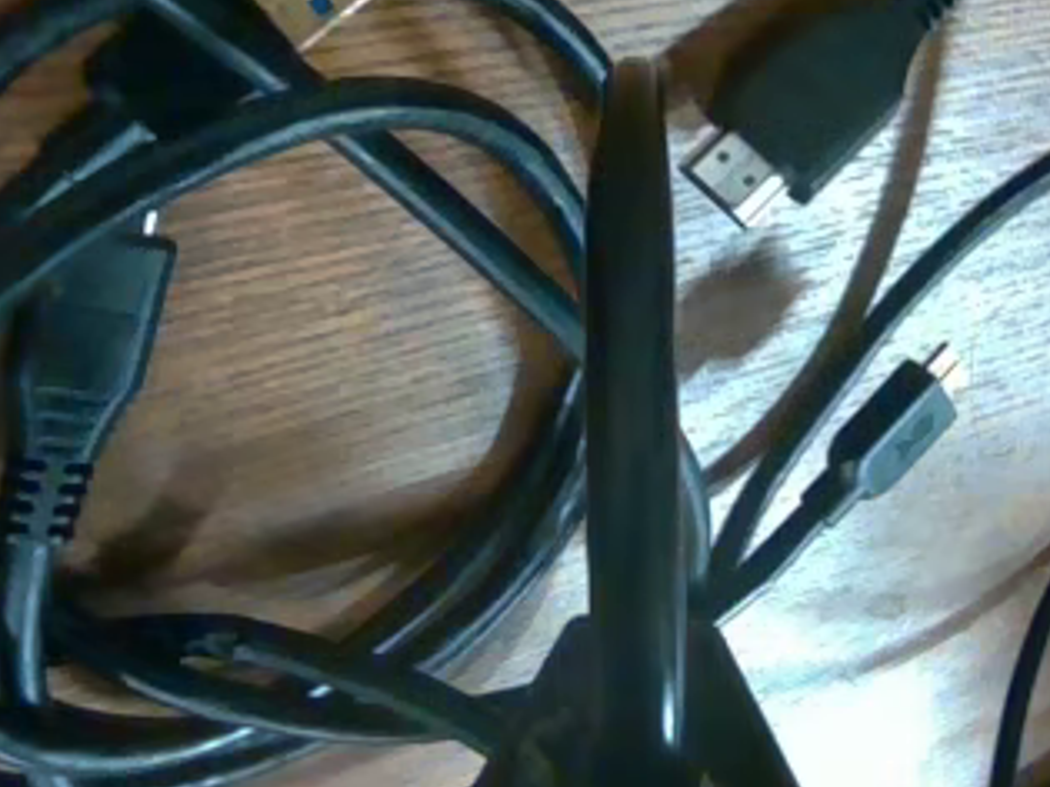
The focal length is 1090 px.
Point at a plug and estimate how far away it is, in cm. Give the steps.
Pixel: (805, 108)
Edge pixels: (784, 37), (878, 132)
Span in pixels = sqrt((878 - 784)^2 + (132 - 37)^2) = 134 px
Real span ≈ 2.1 cm
Depth = focal length * real span / span in pixels = 1090 * 2.1 / 134 = 17.1 cm
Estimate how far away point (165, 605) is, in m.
0.156
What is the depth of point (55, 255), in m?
0.111
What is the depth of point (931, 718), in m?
0.264
